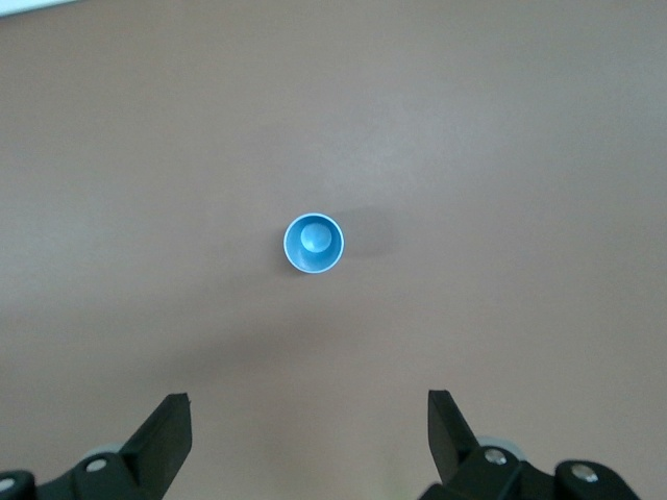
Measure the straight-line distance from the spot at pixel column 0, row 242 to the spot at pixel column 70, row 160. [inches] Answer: roughly 6.9 inches
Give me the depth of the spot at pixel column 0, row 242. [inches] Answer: roughly 24.8 inches
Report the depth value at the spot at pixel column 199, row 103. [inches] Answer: roughly 23.8 inches
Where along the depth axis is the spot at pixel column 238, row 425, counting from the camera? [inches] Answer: roughly 26.3 inches
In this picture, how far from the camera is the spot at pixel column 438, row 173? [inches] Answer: roughly 24.3 inches
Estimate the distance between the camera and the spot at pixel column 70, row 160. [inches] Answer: roughly 24.2 inches
